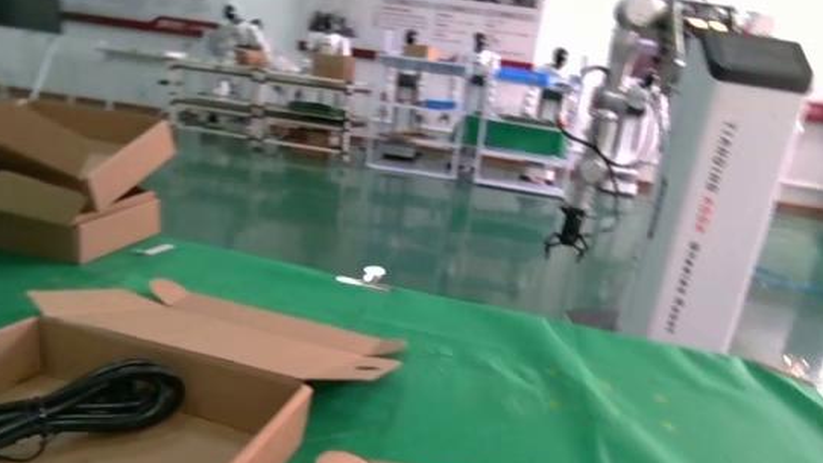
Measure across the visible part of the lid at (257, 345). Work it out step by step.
True size ≈ 31.6 cm
Endpoints: (29, 293), (381, 374)
Size in pixels = √((381 - 29)² + (374 - 293)²) = 361 px
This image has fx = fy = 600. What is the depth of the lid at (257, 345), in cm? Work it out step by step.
Depth = focal length · true size / size in pixels = 600 · 31.6 / 361 = 52.5 cm
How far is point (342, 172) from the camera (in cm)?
517.5
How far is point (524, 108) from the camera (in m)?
5.07
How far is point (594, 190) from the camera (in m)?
1.96
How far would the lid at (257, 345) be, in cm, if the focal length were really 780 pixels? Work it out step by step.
Depth = focal length · true size / size in pixels = 780 · 31.6 / 361 = 68.3 cm
